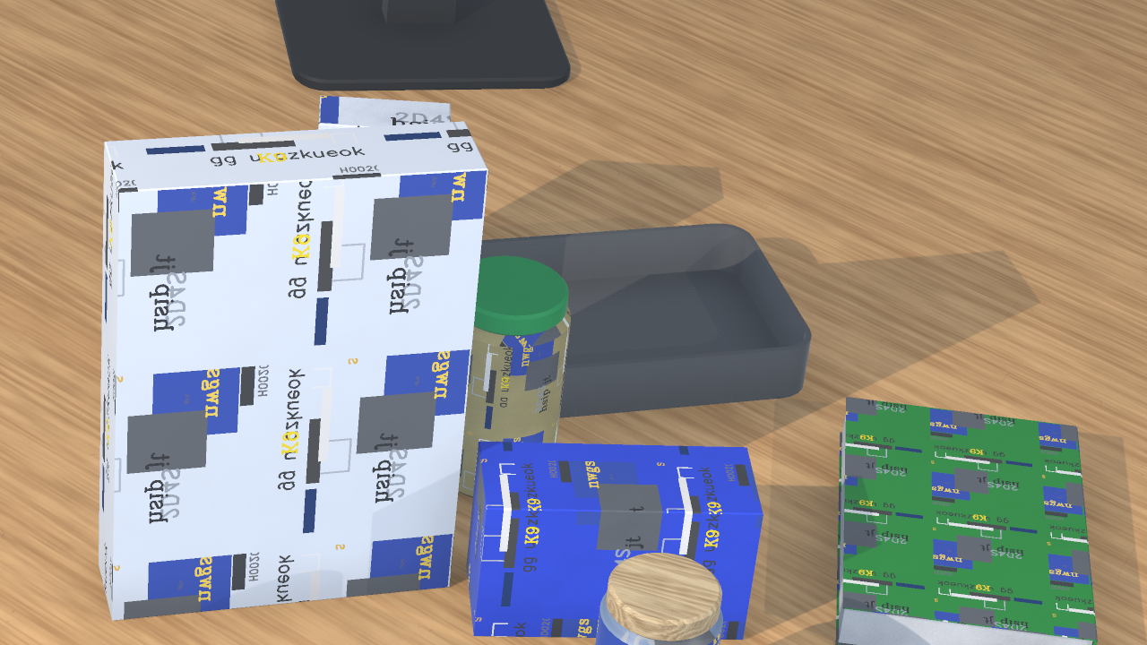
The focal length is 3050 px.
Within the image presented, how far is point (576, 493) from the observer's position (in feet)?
5.861

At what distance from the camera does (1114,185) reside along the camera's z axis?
2346 mm

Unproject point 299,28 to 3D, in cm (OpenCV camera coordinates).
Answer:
(-21.7, -23.3, 241.1)

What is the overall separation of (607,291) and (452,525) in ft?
1.186

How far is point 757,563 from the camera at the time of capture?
1.905m

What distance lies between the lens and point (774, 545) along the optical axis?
75.69 inches

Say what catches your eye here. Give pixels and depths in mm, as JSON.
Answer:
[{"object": "book", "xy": [960, 529], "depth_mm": 1905}, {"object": "jar", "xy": [660, 603], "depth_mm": 1668}]

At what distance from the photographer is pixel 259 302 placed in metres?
1.700

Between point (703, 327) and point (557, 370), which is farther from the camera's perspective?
point (703, 327)

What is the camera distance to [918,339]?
2.138m

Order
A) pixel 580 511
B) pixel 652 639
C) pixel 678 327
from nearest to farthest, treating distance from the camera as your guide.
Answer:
pixel 652 639 < pixel 580 511 < pixel 678 327

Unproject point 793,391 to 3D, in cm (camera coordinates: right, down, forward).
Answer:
(14.9, 4.6, 206.2)

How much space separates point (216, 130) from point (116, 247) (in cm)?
63.1

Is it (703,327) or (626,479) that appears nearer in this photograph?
(626,479)

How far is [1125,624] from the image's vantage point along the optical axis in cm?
188.9

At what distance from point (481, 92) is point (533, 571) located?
2.182 ft

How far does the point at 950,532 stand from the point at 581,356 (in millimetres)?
307

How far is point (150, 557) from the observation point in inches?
70.05
